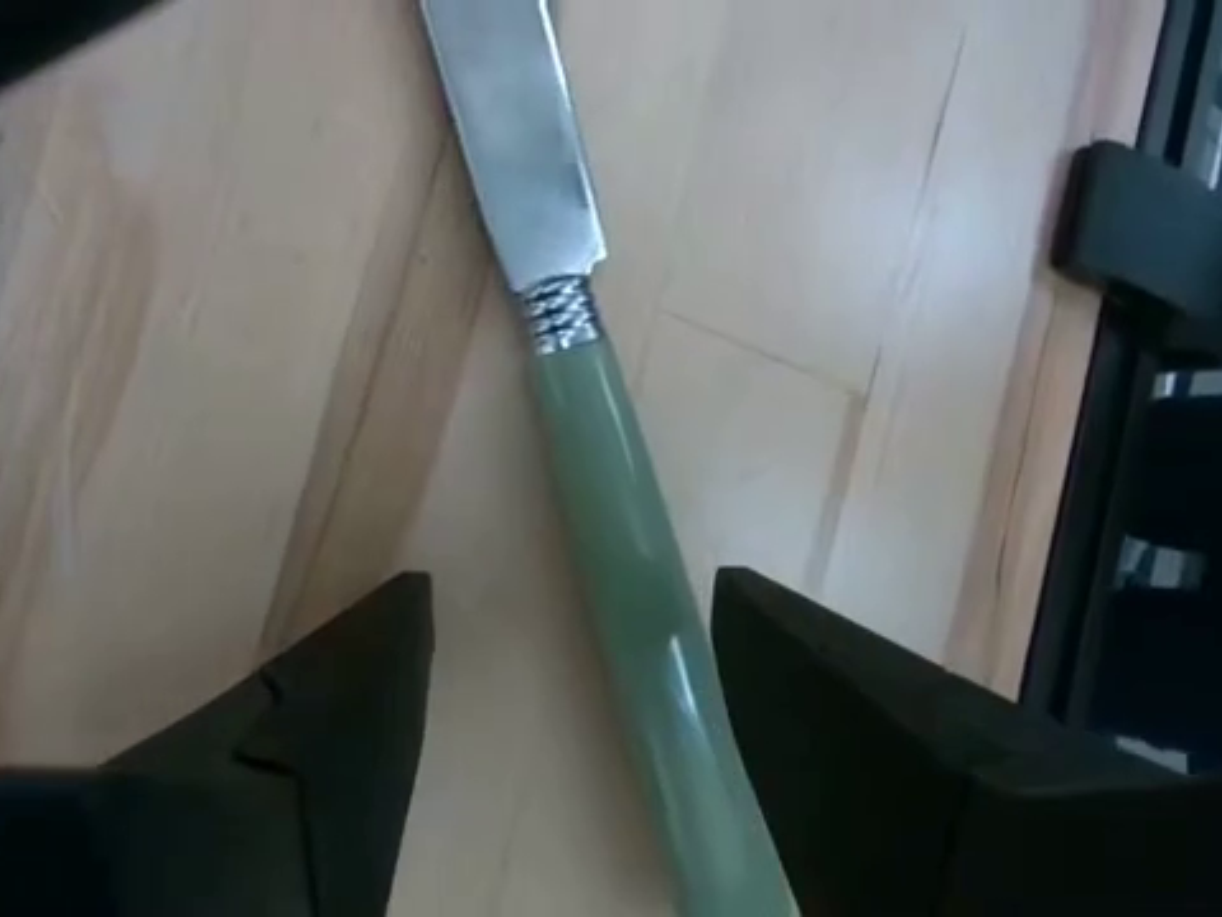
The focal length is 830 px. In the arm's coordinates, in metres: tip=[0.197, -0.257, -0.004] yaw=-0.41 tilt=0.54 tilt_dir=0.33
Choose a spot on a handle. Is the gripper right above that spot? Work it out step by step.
Handle: at (627, 551)
Where the gripper would land: (532, 596)
Error right in the image ≈ 0.011 m
Error up in the image ≈ 0.007 m
Image right, in the arm's axes = (cos(yaw), sin(yaw)) = (cos(-0.41), sin(-0.41)) = (0.917, -0.399)
Image up, in the arm's axes = (-sin(yaw), cos(yaw)) = (0.399, 0.917)
Move = error right × image right + error up × image up = 0.011 × (0.917, -0.399) + 0.007 × (0.399, 0.917) = (0.013, 0.002) m
Goal = tip + move = (0.197, -0.257) + (0.013, 0.002) = (0.210, -0.255) m
Length of the move = √(0.013² + 0.002²) = 0.013 m
Lined up (within 0.02 m)? 0.013 < 0.02, so yes
